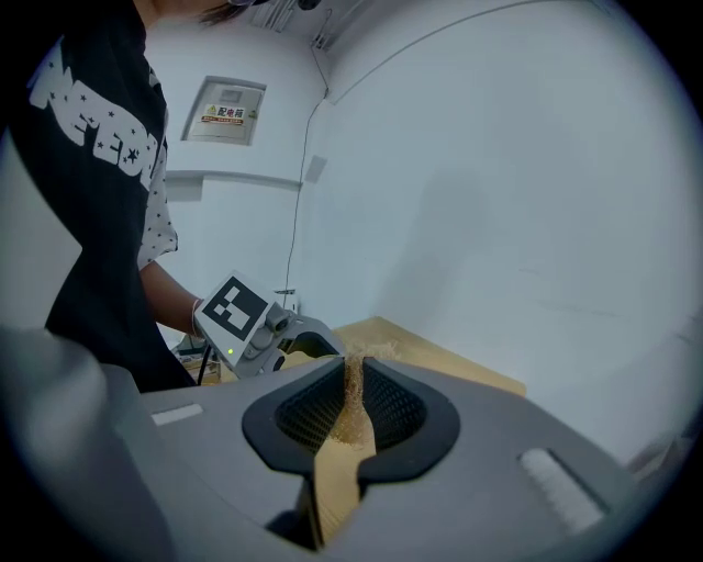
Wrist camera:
From the lens, the scrubber at 355,378 is about 107 millimeters away.
The spot at pixel 321,380 is at a depth of 81 millimeters.
As far as I can tell, the spot at pixel 310,183 is 1061 millimeters from the camera.
As far as I can tell, the spot at pixel 258,352 is 159 millimeters from the camera.
The camera is separated from the spot at pixel 300,235 by 1160 millimeters.
Between the spot at pixel 499,307 and the spot at pixel 358,310, the more distant from the lens is the spot at pixel 358,310.
The distance from the camera to the spot at pixel 236,294 is 155 millimeters.
